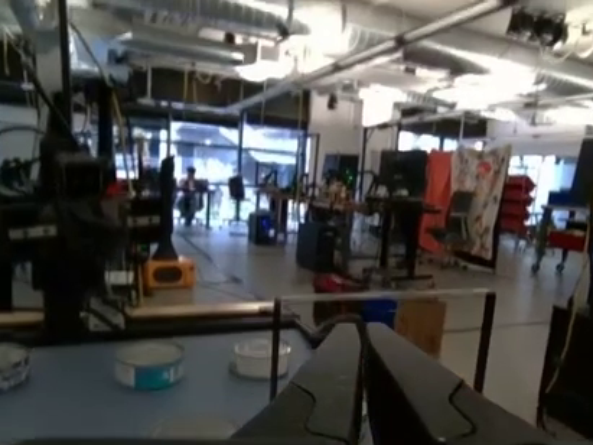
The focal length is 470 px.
Prompt: Find the true width of the blue-labelled tin near (149,360).
[A] 52 mm [B] 81 mm
Response: B

